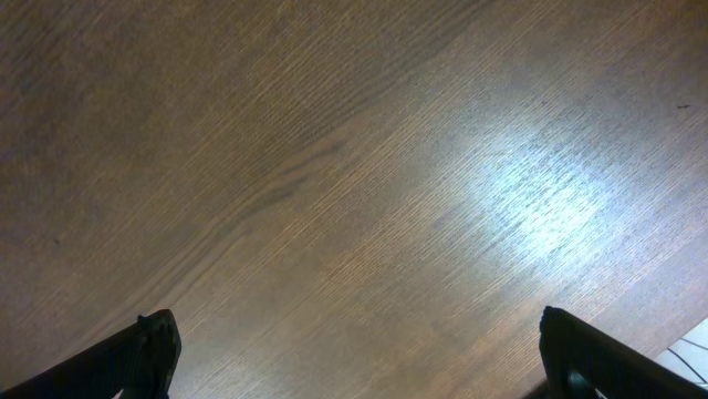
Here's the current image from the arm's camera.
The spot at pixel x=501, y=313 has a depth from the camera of 330 mm.
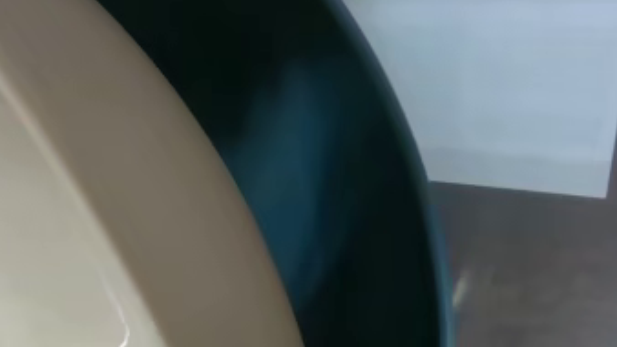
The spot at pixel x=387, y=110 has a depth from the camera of 157 mm.
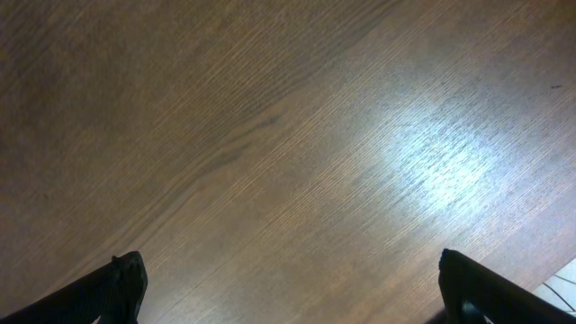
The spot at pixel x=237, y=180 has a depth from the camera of 284 mm.
